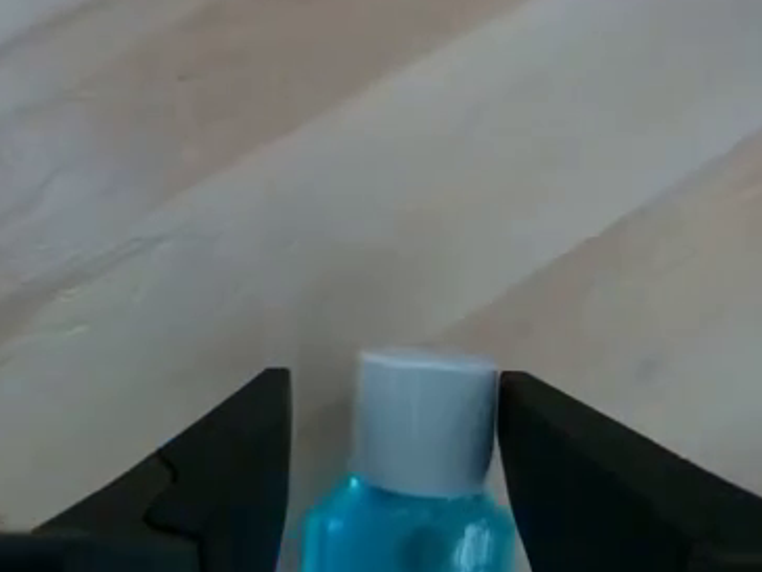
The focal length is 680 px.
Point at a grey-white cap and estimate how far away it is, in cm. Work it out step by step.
Position in the image: (426, 401)
Endpoints: (419, 495), (428, 353)
Span in pixels = √((428 − 419)² + (495 − 353)²) = 142 px
Real span ≈ 2.0 cm
Depth = focal length × real span ÷ span in pixels = 680 × 2.0 ÷ 142 = 9.6 cm
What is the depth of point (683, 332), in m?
0.127
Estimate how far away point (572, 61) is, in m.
0.123
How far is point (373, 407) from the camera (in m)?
0.099
